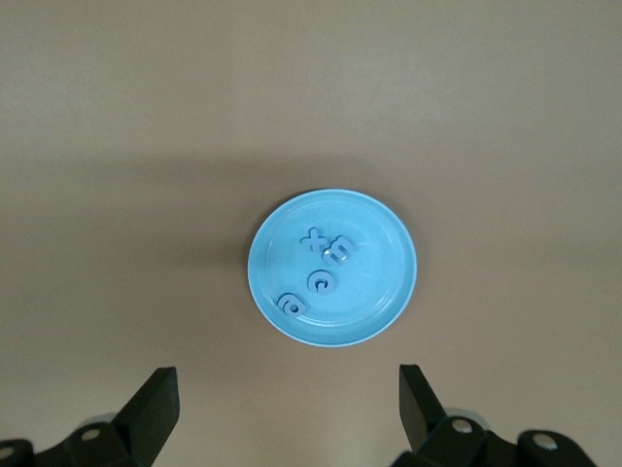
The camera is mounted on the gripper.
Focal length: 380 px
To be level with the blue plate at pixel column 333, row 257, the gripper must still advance 29.4 cm.
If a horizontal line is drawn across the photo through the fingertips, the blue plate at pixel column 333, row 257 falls above it.
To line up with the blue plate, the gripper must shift right.
